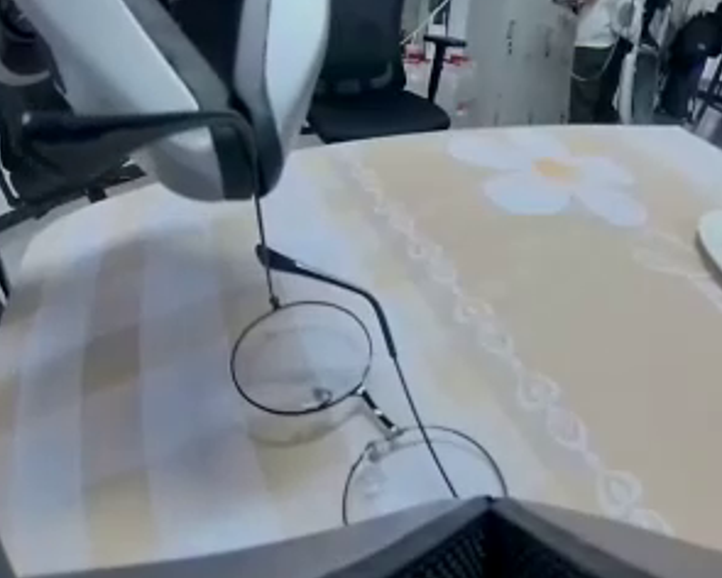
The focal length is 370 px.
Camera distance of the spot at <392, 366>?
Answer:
151 mm
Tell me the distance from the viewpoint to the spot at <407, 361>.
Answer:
153 mm
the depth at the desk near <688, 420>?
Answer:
108 mm
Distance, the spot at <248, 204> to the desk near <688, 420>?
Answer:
278 mm
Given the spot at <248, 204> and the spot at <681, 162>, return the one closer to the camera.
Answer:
the spot at <248, 204>
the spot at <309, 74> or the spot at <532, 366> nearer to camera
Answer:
the spot at <309, 74>
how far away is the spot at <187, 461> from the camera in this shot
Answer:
130 mm
